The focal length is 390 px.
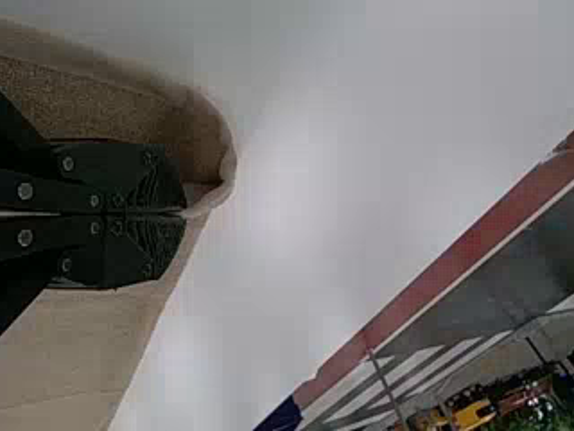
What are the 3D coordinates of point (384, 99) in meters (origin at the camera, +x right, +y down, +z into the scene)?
(0.073, -0.086, 0.283)

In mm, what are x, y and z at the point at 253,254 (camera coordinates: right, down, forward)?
(-31, 37, 380)

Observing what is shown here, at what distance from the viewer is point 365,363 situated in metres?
4.064

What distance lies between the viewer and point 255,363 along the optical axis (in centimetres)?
60.2

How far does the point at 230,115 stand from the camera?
0.252 meters

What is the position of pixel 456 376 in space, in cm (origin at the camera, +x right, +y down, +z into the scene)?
(315.2, 298.9, 697.3)

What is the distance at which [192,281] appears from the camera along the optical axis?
0.382 metres

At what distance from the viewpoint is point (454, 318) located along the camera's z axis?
4.028 meters

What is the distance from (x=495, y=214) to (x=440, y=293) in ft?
3.414

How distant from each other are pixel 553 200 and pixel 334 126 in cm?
297.9

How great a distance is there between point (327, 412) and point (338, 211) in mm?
5623

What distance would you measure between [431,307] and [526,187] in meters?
1.576

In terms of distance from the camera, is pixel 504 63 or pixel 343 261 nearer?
pixel 504 63

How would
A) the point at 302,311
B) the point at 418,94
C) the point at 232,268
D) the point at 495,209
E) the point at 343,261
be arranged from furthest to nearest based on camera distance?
the point at 495,209 > the point at 302,311 > the point at 343,261 > the point at 232,268 > the point at 418,94

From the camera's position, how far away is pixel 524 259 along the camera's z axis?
337.5 cm

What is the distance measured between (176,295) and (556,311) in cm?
721.9

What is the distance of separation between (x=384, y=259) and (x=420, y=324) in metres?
3.593

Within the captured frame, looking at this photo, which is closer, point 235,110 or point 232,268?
point 235,110

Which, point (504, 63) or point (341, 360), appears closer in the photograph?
point (504, 63)

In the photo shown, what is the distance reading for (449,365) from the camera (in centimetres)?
587.7

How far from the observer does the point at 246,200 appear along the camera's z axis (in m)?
0.319

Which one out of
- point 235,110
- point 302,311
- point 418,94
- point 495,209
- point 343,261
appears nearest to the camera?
point 235,110

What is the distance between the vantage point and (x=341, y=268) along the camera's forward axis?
45.9 cm
